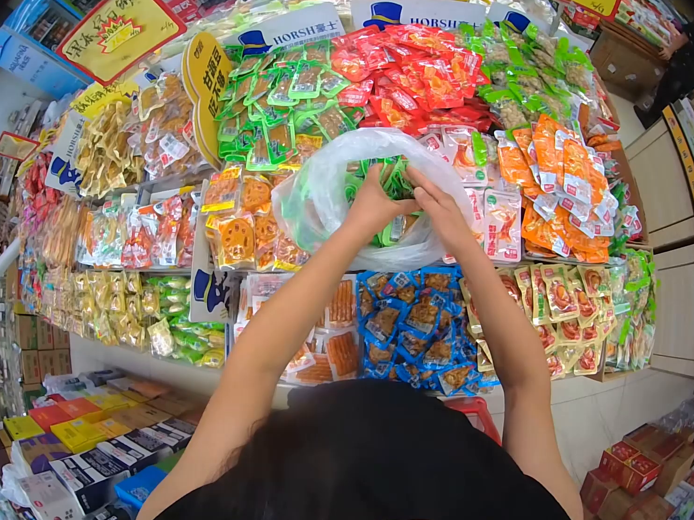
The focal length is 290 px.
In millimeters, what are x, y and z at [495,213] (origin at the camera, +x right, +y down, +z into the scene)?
(269, -85, 464)

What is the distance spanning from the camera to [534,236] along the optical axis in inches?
17.75

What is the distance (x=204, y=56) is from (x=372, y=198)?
1.552 feet

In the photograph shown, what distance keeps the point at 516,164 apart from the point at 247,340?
1.704 feet

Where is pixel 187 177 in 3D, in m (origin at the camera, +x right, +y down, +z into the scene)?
(-0.431, -0.231, 0.676)

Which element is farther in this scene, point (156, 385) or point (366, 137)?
point (156, 385)

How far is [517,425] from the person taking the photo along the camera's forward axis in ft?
0.800

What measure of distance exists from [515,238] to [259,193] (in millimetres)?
474

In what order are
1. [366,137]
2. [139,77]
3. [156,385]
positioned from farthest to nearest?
1. [156,385]
2. [139,77]
3. [366,137]

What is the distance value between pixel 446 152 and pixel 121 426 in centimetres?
163.6

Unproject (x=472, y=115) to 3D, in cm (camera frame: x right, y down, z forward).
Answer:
(25.0, -28.5, 47.5)

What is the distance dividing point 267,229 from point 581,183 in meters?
0.594

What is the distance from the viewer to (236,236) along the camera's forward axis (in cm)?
50.1

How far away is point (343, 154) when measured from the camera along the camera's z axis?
15.25 inches

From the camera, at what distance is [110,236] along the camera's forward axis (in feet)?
2.097

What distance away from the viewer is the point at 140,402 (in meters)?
1.236

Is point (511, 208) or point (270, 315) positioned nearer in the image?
point (270, 315)

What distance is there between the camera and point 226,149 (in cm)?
53.3

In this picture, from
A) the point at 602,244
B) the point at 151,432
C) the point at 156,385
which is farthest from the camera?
the point at 156,385

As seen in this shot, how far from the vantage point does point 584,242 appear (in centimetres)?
41.3

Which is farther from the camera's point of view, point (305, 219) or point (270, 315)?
point (305, 219)

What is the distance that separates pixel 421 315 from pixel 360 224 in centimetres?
24.3

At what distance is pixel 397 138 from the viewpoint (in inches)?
13.22
